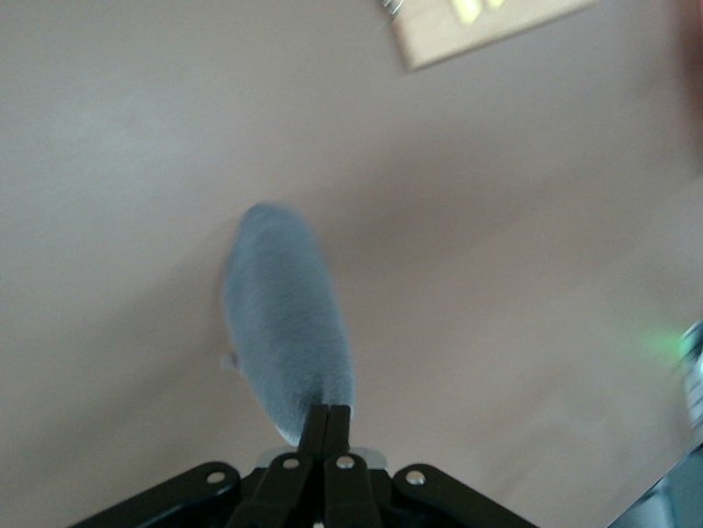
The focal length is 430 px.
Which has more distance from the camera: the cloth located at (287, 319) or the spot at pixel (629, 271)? the spot at pixel (629, 271)
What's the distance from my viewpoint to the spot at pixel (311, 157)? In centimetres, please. 48.3 cm
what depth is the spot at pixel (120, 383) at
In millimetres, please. 433 mm
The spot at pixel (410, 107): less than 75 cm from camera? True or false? true
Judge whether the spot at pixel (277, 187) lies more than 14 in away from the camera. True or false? true
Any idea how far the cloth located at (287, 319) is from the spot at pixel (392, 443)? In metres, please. 0.413 m
